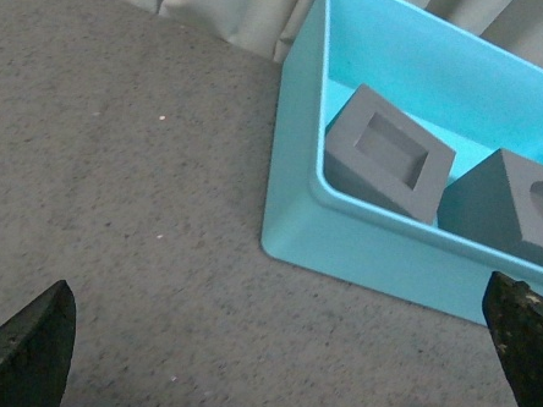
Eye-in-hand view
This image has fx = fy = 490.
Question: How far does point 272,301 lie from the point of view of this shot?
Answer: Approximately 342 mm.

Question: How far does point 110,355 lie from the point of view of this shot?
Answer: Approximately 275 mm.

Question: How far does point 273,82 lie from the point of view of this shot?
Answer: Approximately 473 mm.

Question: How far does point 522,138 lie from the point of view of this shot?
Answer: Approximately 557 mm.

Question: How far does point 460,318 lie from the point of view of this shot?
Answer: Approximately 414 mm.

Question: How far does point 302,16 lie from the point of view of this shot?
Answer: Approximately 449 mm.

